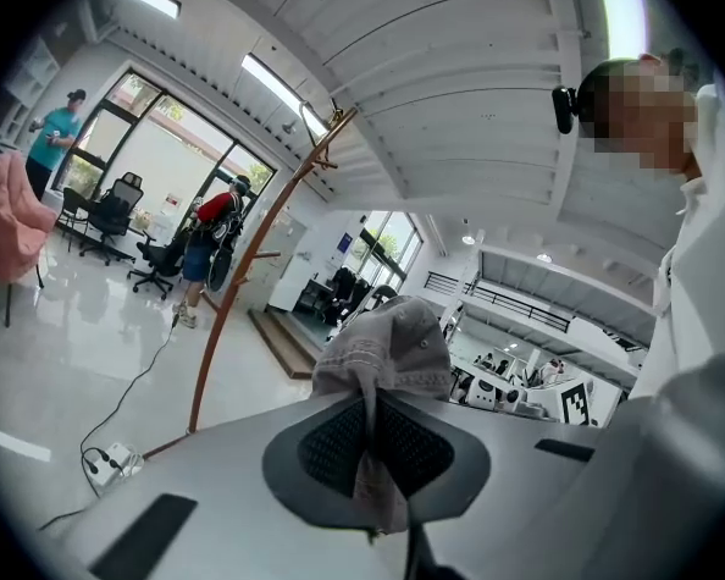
Prompt: What is the direct line distance between pixel column 303, row 287 and pixel column 252, row 333?
1: 4.9 feet
2: 9.4 feet
Response: 1

Prompt: Along the viewing direction, how far away is pixel column 214, row 286?
1: 15.6 feet
2: 9.3 feet
3: 5.5 feet
Response: 3

Prompt: Quick check: how far is pixel column 331, row 252 from pixel column 315, row 225?
1: 0.3 feet
2: 2.5 feet
3: 1.2 feet
4: 0.6 feet
Response: 2

Prompt: Where along the depth axis is pixel column 303, row 287, counting from the camera?
1: 3.6 feet
2: 11.9 feet
3: 6.5 feet
Response: 2

